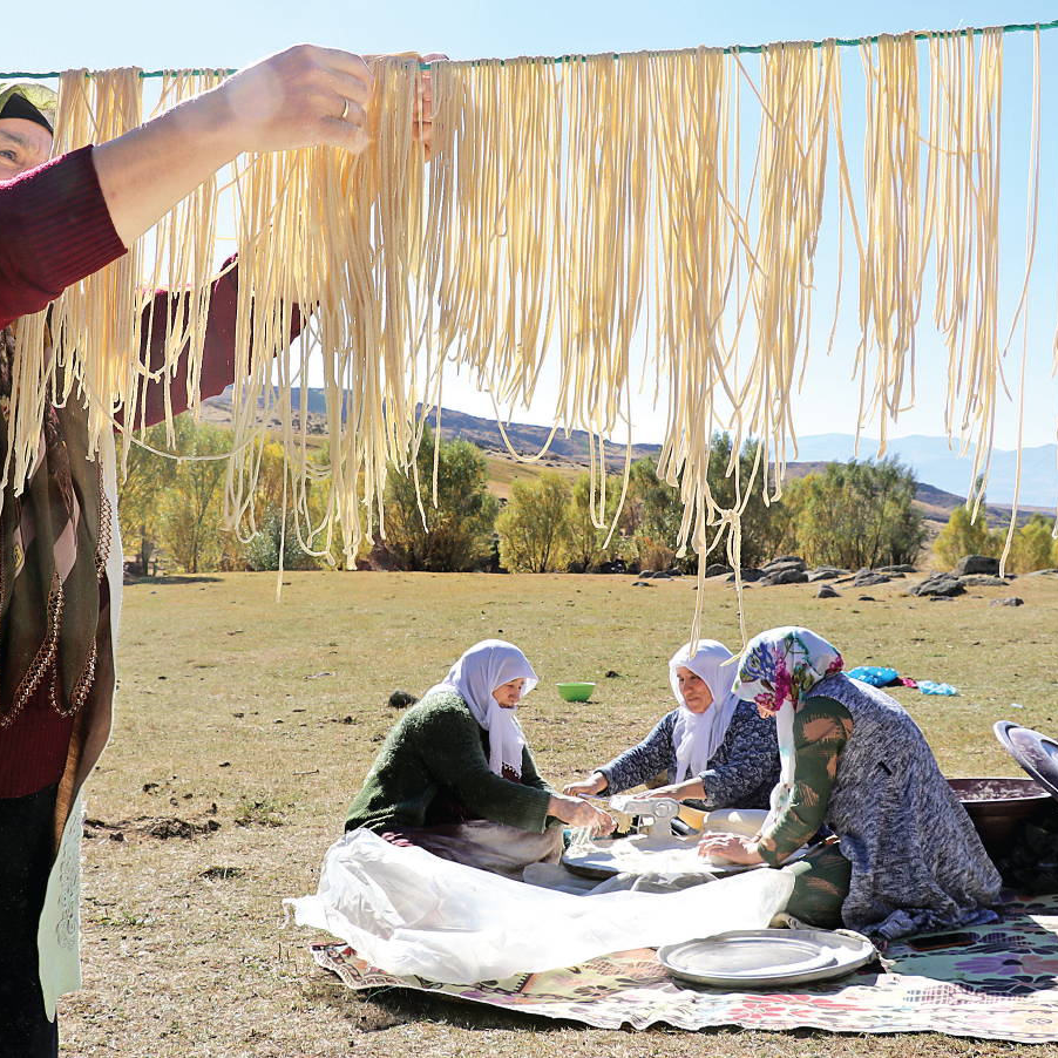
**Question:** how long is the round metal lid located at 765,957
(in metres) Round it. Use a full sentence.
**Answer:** The longest visible dimension of the round metal lid located at 765,957 is 0.5 m.

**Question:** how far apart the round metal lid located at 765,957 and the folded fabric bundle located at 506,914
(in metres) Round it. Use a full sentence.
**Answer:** The round metal lid located at 765,957 and the folded fabric bundle located at 506,914 sit about 0.6 m from each other.

